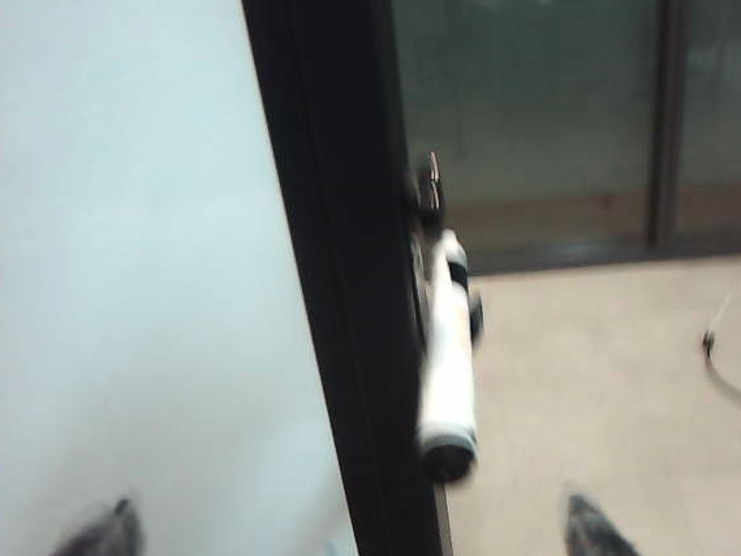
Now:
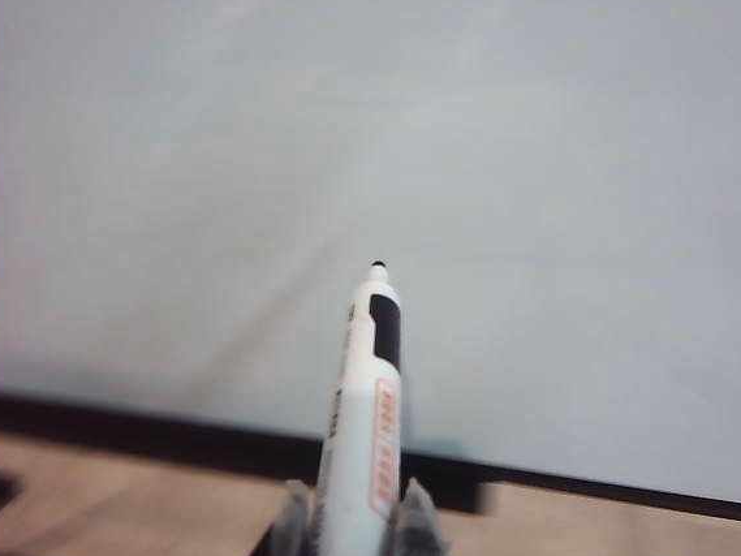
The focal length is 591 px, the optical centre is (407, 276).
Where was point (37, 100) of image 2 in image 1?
out of view
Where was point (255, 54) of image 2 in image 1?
out of view
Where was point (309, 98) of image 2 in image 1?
out of view
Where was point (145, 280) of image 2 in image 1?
out of view
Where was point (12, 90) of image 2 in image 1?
out of view
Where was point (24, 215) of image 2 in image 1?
out of view
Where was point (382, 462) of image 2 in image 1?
moved
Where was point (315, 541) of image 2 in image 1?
on the gripper
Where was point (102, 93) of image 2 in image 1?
out of view
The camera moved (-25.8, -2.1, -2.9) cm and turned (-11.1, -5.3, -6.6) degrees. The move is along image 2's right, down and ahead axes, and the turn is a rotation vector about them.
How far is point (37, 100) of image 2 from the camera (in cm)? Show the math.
Match in image 1: out of view, so can't triangulate
Depth by eye ≈ 48.0 cm
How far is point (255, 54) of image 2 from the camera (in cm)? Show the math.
Match in image 1: out of view, so can't triangulate
Depth by eye ≈ 43.1 cm
